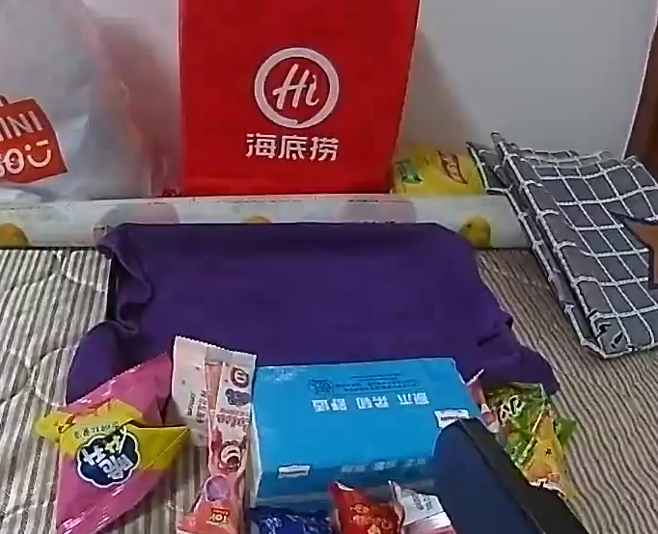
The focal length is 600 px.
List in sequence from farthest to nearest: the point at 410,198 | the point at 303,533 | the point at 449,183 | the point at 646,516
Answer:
the point at 449,183 > the point at 410,198 > the point at 646,516 > the point at 303,533

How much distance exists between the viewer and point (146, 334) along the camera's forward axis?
0.469 meters

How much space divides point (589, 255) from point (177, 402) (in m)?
0.468

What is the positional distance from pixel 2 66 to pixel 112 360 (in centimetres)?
27.9

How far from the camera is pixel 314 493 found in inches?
13.78

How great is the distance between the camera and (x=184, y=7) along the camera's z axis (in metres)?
0.501

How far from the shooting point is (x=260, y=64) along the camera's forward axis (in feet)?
1.807

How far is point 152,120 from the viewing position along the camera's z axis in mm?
673

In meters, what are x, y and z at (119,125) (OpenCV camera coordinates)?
(-0.203, -0.141, 0.547)

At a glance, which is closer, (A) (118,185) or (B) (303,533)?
(B) (303,533)

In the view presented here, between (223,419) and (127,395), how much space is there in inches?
2.43

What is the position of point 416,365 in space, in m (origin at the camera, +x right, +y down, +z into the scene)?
(0.063, 0.069, 0.414)

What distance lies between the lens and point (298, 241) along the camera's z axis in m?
0.590

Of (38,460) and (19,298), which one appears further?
(19,298)

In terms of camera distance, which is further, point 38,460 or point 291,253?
point 291,253

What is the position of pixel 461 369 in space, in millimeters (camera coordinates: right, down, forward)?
(106, 79, 454)

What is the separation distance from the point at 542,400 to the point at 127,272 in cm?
36.6

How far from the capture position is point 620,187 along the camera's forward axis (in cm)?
72.3

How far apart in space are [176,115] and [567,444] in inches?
21.64

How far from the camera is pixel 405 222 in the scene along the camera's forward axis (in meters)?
0.625

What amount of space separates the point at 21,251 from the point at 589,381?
0.573 meters

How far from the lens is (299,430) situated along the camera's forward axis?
350mm

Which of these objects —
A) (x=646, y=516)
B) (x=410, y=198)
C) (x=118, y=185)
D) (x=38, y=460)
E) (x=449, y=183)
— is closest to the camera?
(x=38, y=460)
